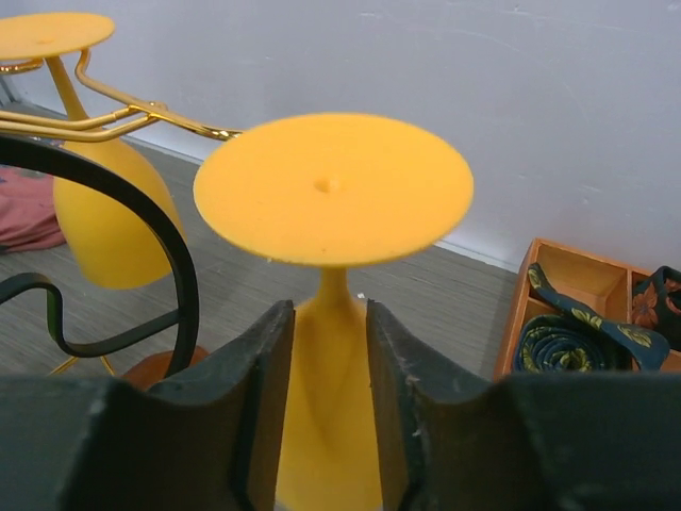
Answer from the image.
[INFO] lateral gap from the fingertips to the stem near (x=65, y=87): Left: 6.0 inches
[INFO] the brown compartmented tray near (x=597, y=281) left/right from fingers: Right: 10.3 inches
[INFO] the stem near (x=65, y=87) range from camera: 9.3 inches
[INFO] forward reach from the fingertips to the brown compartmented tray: 6.5 inches
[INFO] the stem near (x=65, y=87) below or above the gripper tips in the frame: Above
